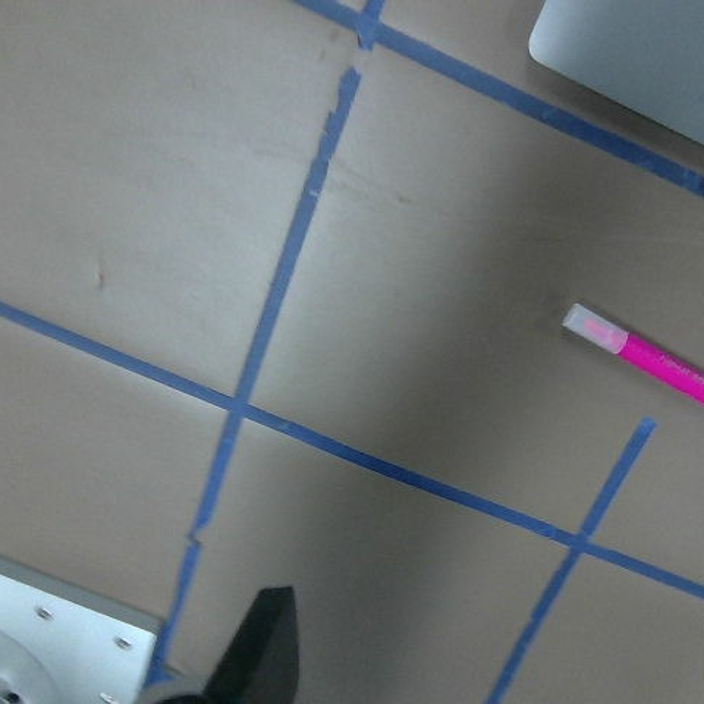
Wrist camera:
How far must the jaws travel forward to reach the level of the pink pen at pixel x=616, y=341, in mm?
247
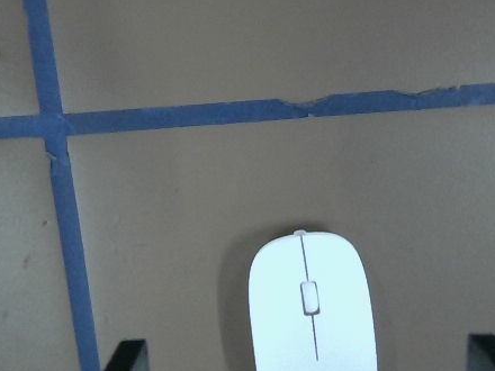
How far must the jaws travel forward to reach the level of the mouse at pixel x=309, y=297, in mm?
78
